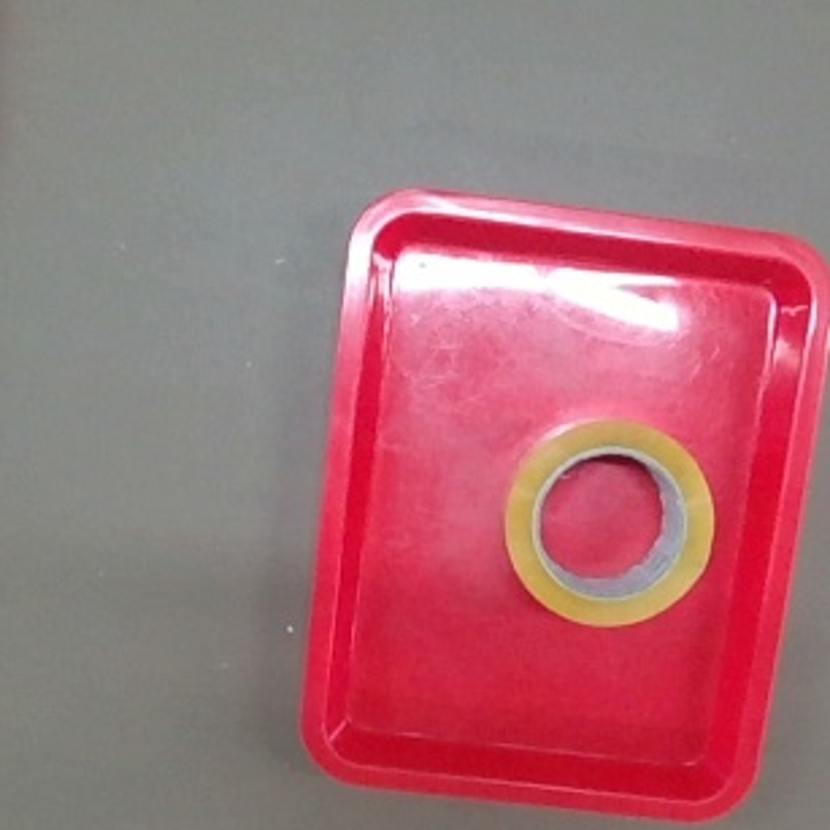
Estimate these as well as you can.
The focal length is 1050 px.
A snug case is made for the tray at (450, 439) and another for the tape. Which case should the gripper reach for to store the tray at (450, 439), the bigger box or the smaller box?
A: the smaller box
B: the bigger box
B
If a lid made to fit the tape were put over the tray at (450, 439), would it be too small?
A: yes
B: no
A
